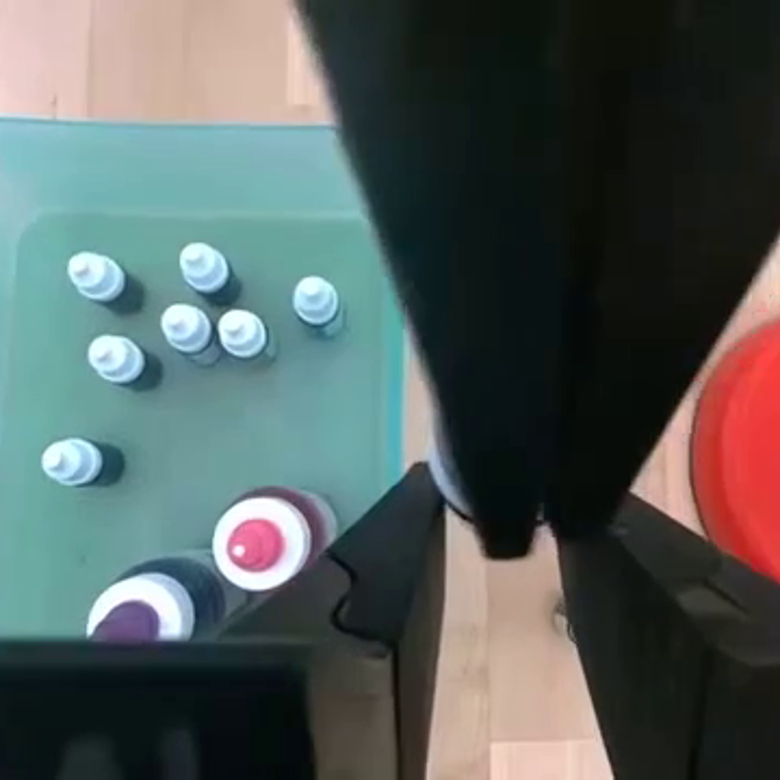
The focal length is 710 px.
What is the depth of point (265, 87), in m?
0.34
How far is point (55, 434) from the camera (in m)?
0.31
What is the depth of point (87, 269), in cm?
27.7
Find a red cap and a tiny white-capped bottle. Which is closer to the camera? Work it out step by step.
Red cap: pixel (256, 540), depth ≈ 20.3 cm
Tiny white-capped bottle: pixel (209, 271), depth ≈ 28.2 cm
Compare the depths: 20.3 < 28.2
Closer: red cap
